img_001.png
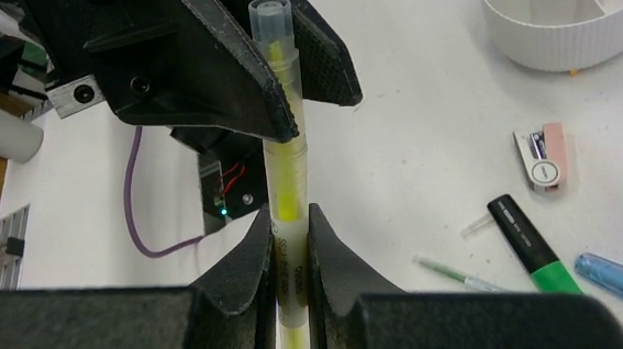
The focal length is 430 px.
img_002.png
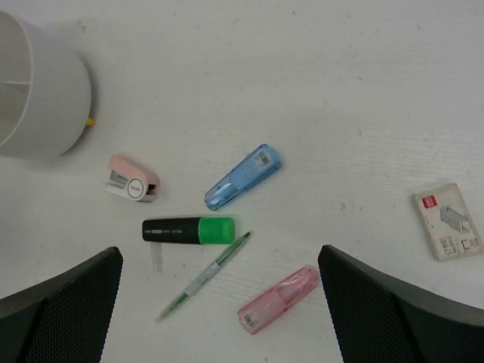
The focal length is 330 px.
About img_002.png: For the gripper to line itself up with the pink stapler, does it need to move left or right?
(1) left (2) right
1
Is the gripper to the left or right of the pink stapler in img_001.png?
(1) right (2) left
2
